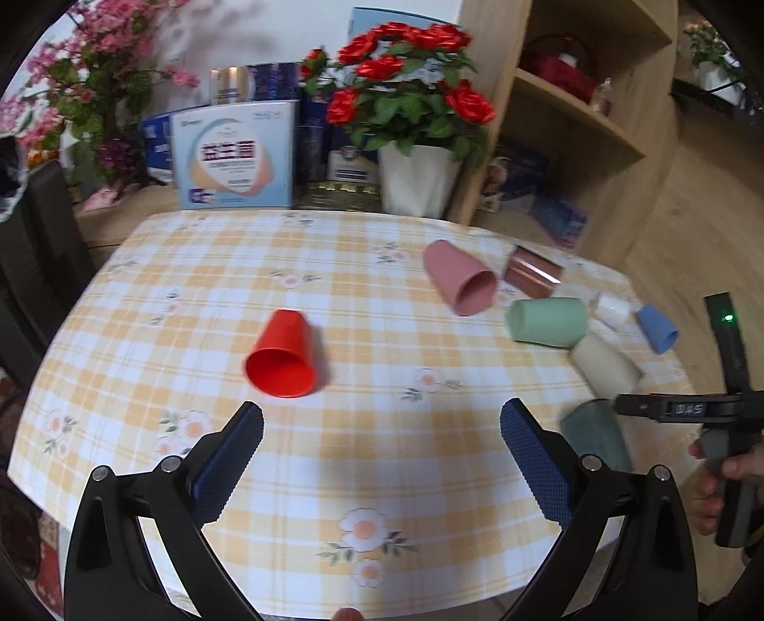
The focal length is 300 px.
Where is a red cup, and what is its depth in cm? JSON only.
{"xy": [280, 363], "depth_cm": 28.0}
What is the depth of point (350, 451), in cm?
24.1
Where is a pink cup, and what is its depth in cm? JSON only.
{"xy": [462, 279], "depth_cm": 34.9}
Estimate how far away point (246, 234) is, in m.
0.454
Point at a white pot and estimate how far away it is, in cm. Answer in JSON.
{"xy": [418, 184], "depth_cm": 50.5}
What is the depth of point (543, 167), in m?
0.722
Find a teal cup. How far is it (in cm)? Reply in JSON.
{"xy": [555, 322], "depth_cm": 33.5}
